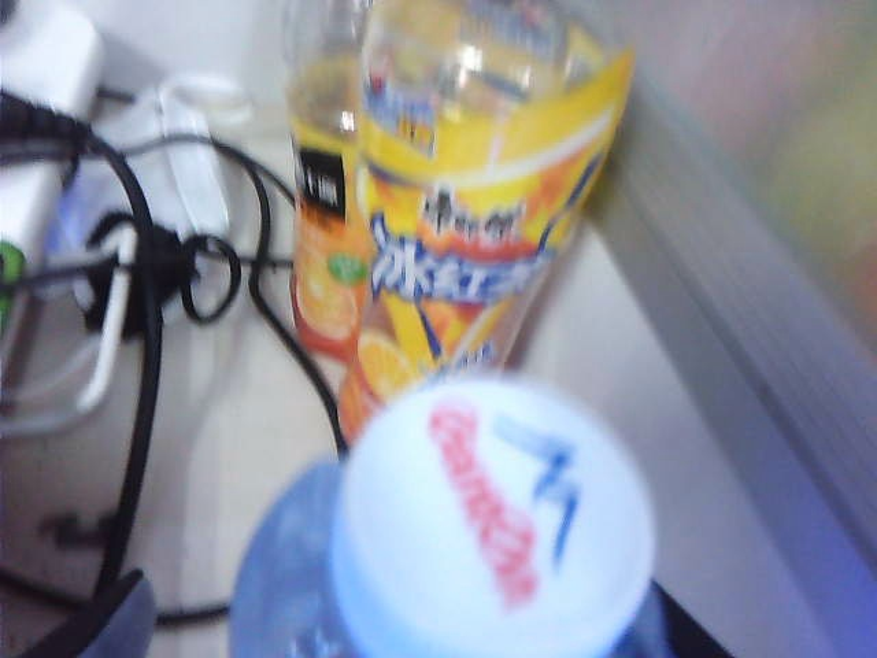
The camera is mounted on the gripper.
the bottle at pixel (324,28) side relative to gripper (left/right) = left
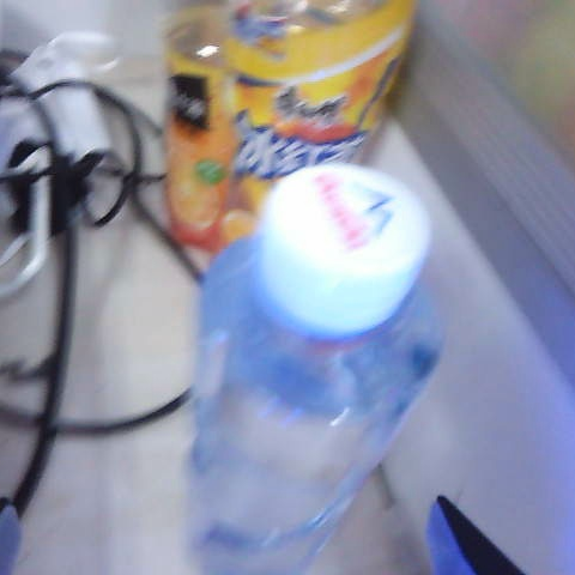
the bottle at pixel (319,340) side relative to gripper (left/right) = right
